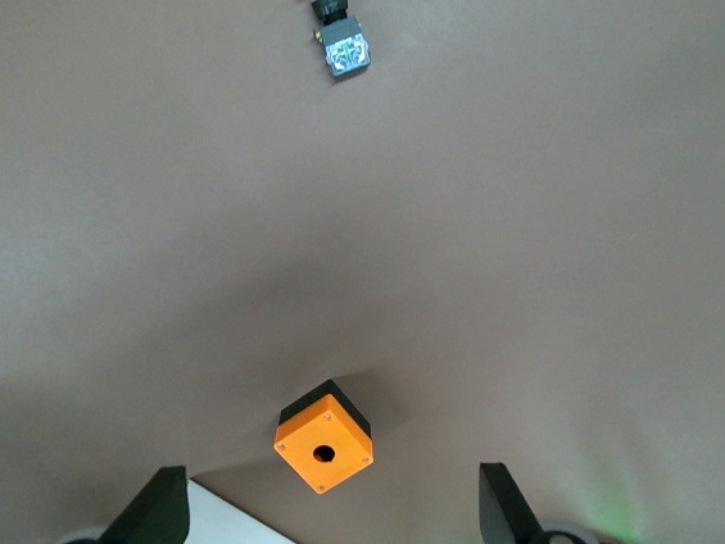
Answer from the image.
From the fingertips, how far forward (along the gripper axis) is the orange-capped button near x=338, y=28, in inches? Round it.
11 in
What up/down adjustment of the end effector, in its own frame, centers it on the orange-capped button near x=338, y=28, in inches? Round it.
up 10 in
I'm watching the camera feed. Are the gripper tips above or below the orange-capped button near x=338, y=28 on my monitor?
below
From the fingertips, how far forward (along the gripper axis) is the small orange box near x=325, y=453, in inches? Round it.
13 in
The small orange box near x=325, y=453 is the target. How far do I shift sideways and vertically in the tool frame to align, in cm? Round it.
left 3 cm and down 15 cm
